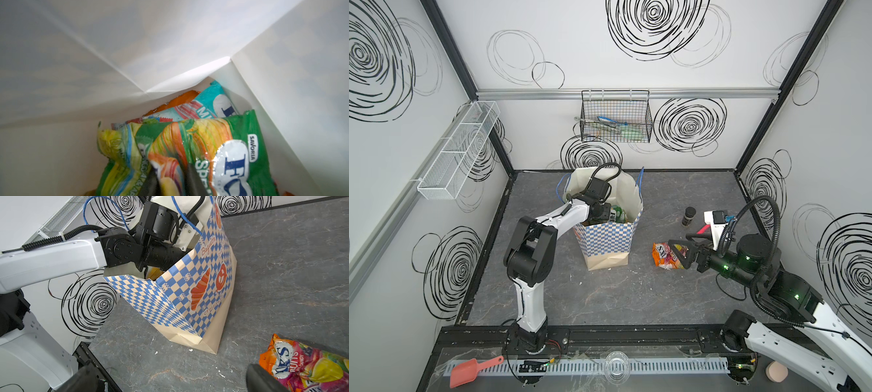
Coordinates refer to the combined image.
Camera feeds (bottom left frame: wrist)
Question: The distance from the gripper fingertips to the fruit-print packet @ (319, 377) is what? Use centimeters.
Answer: 27.8 cm.

